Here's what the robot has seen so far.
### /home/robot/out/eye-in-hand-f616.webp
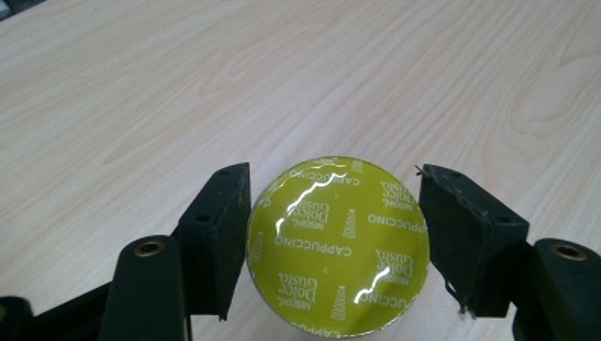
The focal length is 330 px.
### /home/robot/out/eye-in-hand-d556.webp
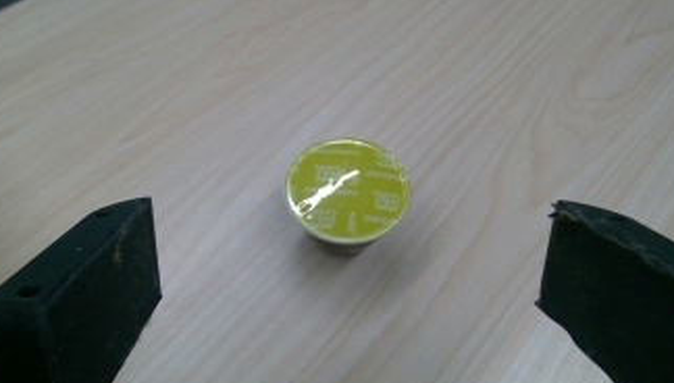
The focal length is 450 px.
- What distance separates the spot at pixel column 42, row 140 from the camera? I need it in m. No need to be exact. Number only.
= 0.25
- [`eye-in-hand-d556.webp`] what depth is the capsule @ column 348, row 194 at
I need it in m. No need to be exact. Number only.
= 0.19
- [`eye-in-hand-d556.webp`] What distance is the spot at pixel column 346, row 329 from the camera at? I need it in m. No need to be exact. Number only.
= 0.19
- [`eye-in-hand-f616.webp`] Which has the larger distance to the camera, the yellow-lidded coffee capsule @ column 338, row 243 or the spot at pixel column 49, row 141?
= spot at pixel column 49, row 141
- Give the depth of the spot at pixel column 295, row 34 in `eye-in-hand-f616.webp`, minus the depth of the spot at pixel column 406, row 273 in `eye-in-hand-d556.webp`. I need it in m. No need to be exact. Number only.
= 0.04
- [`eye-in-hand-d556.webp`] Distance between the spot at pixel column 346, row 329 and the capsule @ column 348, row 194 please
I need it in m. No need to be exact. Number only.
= 0.06
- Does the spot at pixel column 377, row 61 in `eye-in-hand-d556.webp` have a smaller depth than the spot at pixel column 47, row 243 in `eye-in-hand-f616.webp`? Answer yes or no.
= no
